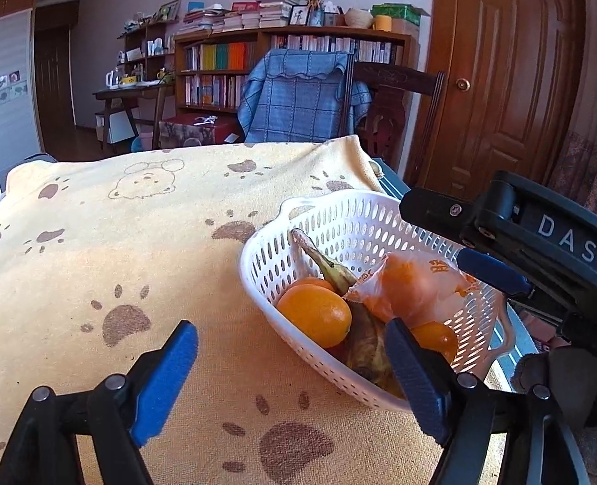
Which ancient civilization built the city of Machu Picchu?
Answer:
The Inca
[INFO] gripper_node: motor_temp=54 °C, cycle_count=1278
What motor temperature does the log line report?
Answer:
54 °C
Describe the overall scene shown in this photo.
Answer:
A robotic gripper with blue pads reaches over a table covered with a pale yellow cloth printed with brown paw prints. A white plastic basket holding fruit sits on the cloth. Behind the table are bookshelves, a chair draped in blue fabric and a brown wooden door.
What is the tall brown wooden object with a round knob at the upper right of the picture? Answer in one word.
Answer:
Door
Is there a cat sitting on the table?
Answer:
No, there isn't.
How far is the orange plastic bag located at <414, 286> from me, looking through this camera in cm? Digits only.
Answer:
16.2
